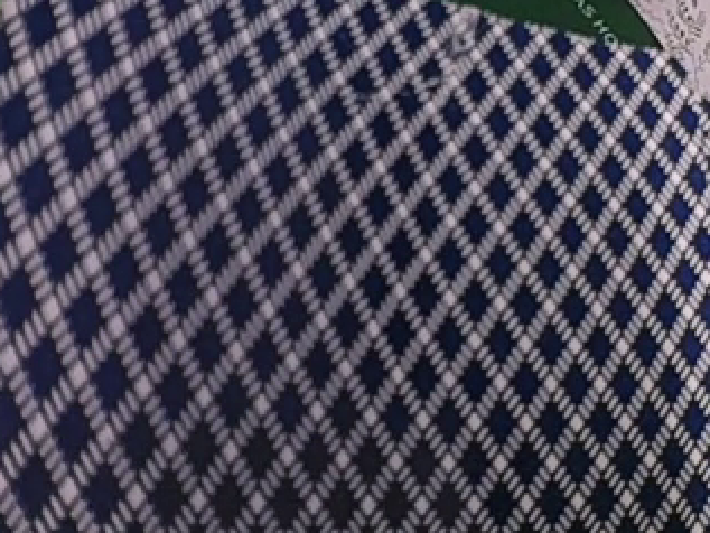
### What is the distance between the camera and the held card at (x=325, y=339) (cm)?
5.3 centimeters from the camera.

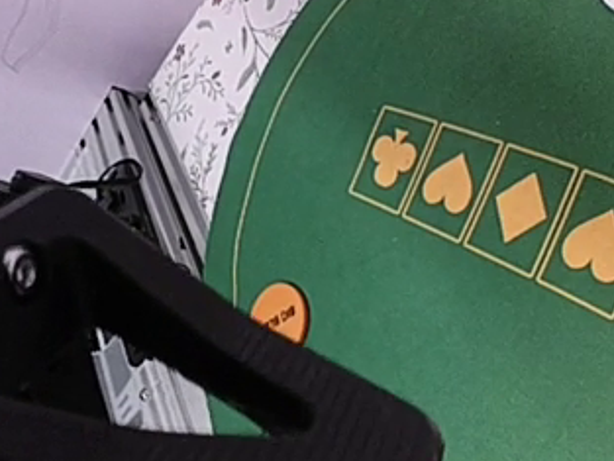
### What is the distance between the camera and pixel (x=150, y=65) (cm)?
68.3 centimeters from the camera.

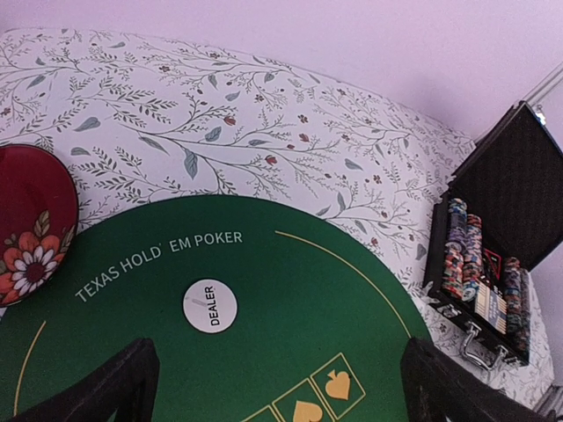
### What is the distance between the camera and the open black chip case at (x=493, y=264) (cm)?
42.8 centimeters from the camera.

